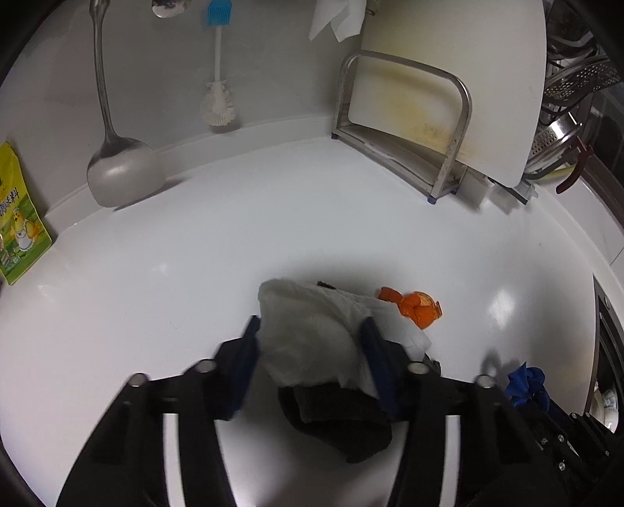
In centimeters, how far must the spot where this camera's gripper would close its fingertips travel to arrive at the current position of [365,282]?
7.5

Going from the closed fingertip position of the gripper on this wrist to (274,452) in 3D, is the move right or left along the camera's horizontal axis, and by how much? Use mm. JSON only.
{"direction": "left", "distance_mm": 22}

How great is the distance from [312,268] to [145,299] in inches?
5.61

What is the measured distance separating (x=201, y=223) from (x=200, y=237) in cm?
2.0

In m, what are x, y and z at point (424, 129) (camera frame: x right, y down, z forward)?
(0.141, -0.165, 0.243)

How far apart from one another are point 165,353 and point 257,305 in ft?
0.26

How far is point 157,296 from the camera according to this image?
16.2 cm

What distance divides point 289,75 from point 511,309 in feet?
1.34

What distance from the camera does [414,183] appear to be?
0.970 ft

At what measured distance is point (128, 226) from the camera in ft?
0.68

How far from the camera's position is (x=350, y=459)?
10.1 centimetres

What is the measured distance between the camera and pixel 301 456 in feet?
0.34

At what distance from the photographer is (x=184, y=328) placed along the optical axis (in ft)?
0.49

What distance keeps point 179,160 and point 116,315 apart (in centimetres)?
21.6

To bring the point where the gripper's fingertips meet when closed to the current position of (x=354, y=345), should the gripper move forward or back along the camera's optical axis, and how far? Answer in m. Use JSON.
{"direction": "back", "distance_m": 0.027}

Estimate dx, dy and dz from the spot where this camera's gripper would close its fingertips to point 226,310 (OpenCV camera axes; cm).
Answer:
(-6.2, 0.1, 3.2)

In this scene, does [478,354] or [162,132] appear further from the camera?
[162,132]

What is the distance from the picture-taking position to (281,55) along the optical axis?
23.8cm

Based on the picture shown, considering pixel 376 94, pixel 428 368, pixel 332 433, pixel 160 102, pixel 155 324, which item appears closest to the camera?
pixel 428 368

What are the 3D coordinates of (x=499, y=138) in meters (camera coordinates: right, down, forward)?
(0.203, -0.133, 0.173)

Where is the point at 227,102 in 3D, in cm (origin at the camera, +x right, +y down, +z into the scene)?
(-10.9, -20.4, 24.4)

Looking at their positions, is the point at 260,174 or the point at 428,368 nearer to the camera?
the point at 428,368

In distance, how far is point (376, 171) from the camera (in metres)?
0.31

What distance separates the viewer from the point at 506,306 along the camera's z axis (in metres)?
0.18

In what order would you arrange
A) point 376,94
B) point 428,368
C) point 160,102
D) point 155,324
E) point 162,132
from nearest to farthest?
point 428,368
point 155,324
point 160,102
point 162,132
point 376,94

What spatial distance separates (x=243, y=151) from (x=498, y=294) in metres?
0.38

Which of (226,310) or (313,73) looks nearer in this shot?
(226,310)
